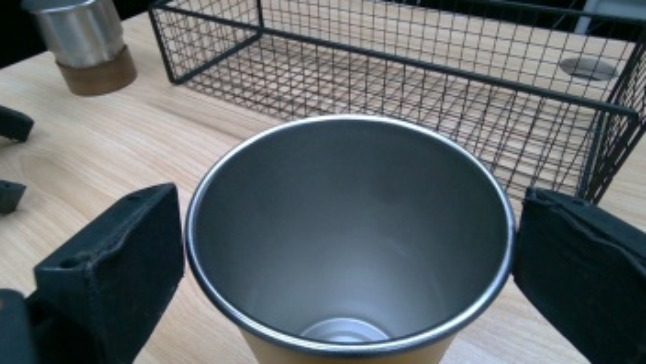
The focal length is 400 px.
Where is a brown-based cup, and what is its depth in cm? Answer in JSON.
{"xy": [83, 28], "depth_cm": 35.5}
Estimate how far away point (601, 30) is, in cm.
174.8
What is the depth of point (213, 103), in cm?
37.1
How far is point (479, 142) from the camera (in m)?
0.30
